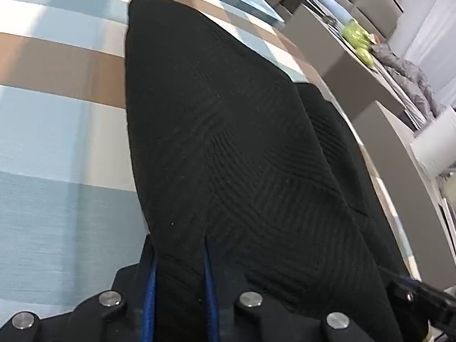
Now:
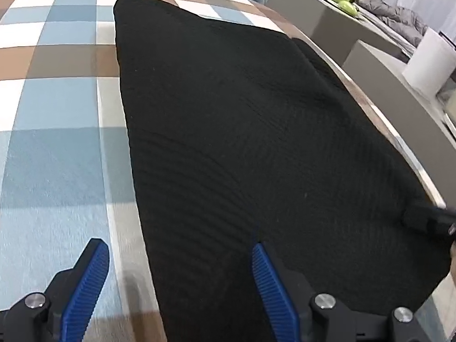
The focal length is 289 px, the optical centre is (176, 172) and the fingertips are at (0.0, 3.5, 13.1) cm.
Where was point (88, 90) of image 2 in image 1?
[75, 121]
